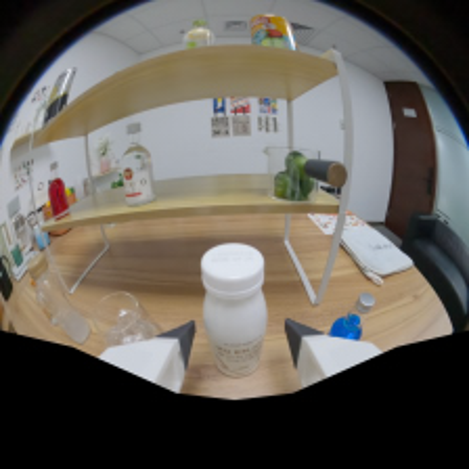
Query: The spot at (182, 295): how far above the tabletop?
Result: approximately 0.0cm
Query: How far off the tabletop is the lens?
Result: approximately 21.3cm
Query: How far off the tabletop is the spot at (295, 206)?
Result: approximately 15.7cm
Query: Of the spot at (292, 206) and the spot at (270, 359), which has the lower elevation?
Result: the spot at (270, 359)
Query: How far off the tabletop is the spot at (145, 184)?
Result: approximately 18.4cm
